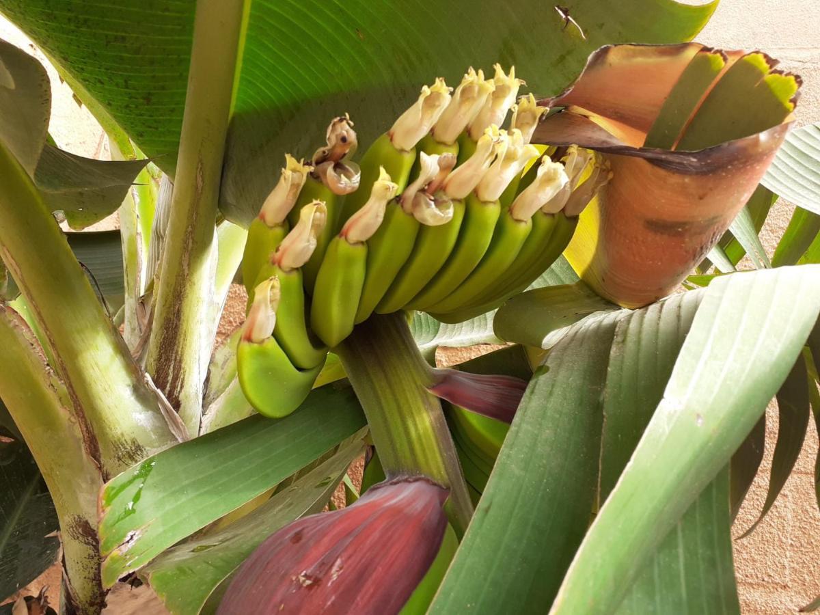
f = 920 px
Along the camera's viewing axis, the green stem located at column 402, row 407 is 67.4 cm out.
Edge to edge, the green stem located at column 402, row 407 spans 5.2 cm.
